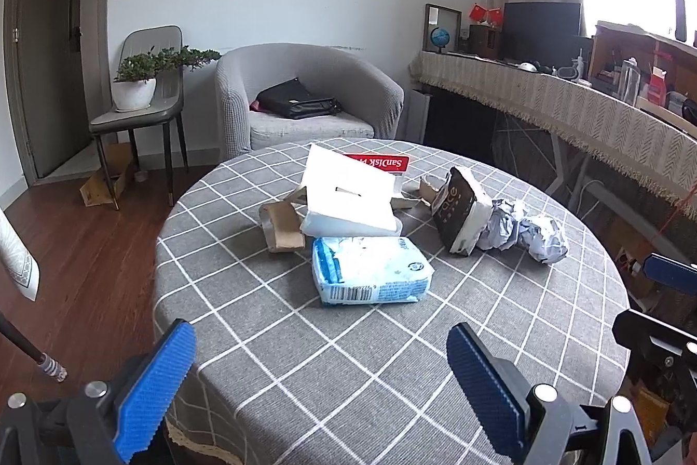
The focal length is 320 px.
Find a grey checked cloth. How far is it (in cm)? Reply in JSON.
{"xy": [373, 357], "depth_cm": 16.9}
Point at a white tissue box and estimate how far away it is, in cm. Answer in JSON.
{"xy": [352, 201], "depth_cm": 23.8}
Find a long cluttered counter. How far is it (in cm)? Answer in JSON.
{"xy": [581, 113], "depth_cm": 64.4}
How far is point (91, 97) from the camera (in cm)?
208.0
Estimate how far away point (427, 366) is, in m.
0.162
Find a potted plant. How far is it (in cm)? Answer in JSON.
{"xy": [139, 82], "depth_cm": 111.6}
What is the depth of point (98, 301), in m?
0.829
